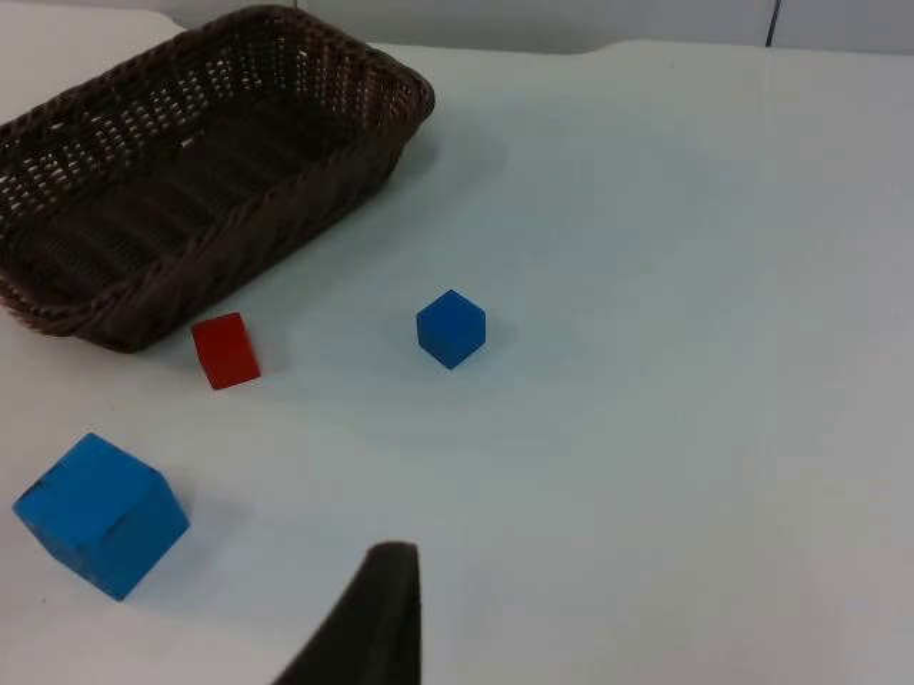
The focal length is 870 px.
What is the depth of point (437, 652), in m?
0.397
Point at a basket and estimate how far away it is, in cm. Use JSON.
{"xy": [187, 159], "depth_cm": 63.4}
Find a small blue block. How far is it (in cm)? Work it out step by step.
Position in the image: (453, 328)
Endpoints: (427, 352), (475, 304)
Size in pixels = √((475 − 427)² + (352 − 304)²) = 68 px
Physical size ≈ 4.1 cm
Depth = focal length × physical size / size in pixels = 870 × 4.1 / 68 = 52.5 cm
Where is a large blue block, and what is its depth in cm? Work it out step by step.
Position in the image: (100, 515)
Endpoints: (52, 466), (158, 561)
Size in pixels = √((158 − 52)² + (561 − 466)²) = 142 px
Physical size ≈ 6.7 cm
Depth = focal length × physical size / size in pixels = 870 × 6.7 / 142 = 41.0 cm
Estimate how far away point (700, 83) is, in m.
0.679
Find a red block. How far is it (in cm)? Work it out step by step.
Position in the image: (226, 350)
Endpoints: (215, 317), (236, 386)
Size in pixels = √((236 − 215)² + (386 − 317)²) = 72 px
Physical size ≈ 4.2 cm
Depth = focal length × physical size / size in pixels = 870 × 4.2 / 72 = 50.8 cm
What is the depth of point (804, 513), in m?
0.433
